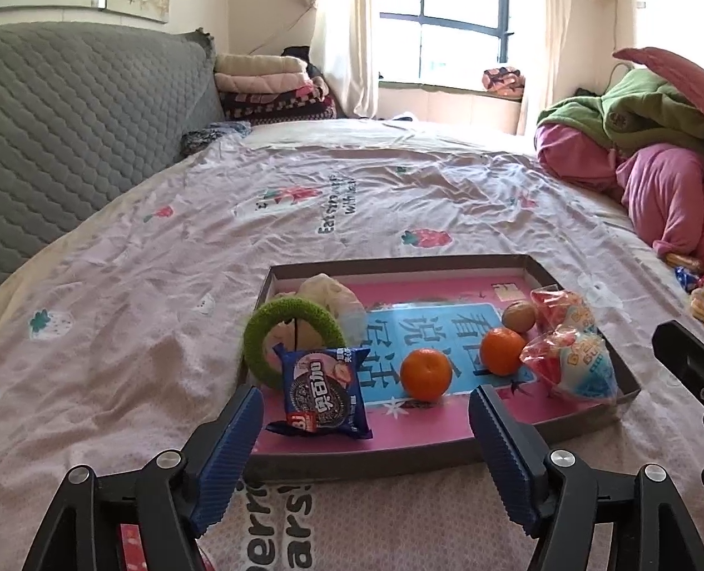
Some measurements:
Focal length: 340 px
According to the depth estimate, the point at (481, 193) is sixty-three centimetres from the camera.
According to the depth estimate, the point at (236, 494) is eighteen centimetres from the camera.
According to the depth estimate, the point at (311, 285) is twenty-nine centimetres from the camera.
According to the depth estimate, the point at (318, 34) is two hundred eight centimetres from the camera.
